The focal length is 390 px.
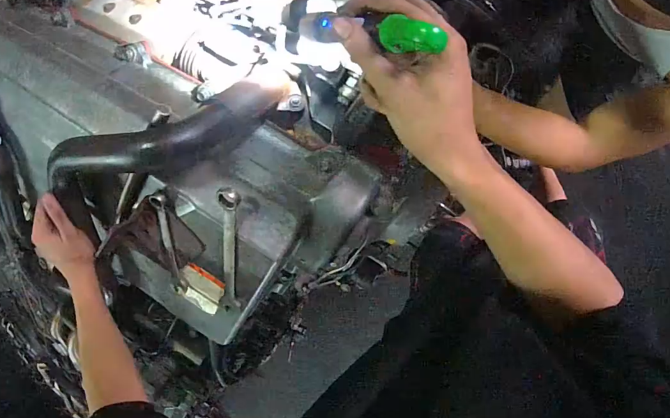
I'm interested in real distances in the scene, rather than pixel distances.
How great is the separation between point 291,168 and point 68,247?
305 mm

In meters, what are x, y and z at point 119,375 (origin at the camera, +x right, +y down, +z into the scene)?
(-0.256, 0.199, 0.389)

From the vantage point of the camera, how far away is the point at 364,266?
38.99 inches

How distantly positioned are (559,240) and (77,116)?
545 millimetres

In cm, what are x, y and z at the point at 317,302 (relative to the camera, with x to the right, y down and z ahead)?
(-6.9, 39.2, 160.9)

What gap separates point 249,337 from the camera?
1.326 meters

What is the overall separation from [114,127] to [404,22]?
14.93 inches

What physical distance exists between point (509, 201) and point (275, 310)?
1247 mm

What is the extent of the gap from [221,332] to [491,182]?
456mm

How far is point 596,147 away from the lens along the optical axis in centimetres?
44.4

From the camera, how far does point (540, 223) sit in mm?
281

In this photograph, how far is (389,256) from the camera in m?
0.966

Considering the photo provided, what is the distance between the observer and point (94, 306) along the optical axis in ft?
1.379

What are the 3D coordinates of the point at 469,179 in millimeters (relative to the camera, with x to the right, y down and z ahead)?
(99, -23, 276)

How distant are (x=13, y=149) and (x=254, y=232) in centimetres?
46.5

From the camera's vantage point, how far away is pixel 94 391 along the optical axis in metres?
0.360

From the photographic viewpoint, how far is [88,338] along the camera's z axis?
395 millimetres

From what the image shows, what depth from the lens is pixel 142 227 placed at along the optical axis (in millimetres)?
469
